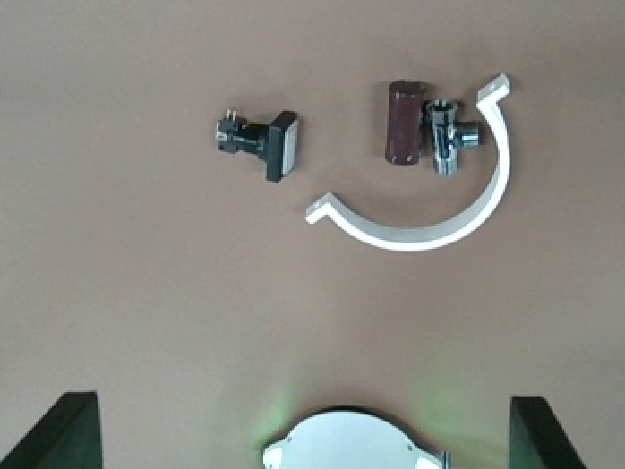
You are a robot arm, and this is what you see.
> How far from the tips of my gripper is the white curved clip?
42.4 cm
